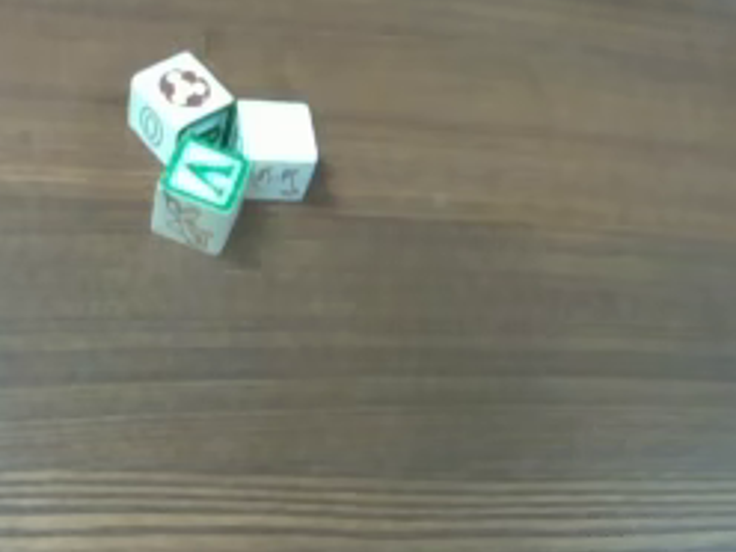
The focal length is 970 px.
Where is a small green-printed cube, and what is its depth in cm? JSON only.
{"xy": [209, 173], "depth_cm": 37.2}
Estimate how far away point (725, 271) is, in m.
0.46
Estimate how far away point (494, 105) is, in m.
0.47
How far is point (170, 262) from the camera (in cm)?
38.5
